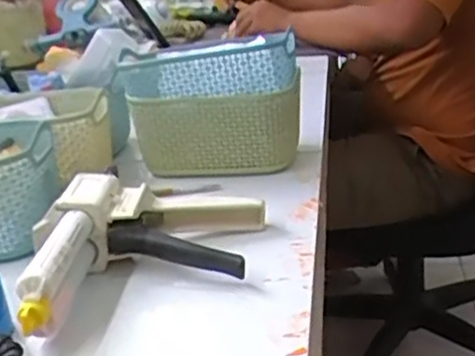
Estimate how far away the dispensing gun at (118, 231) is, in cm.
48.1
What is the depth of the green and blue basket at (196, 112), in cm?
68.9
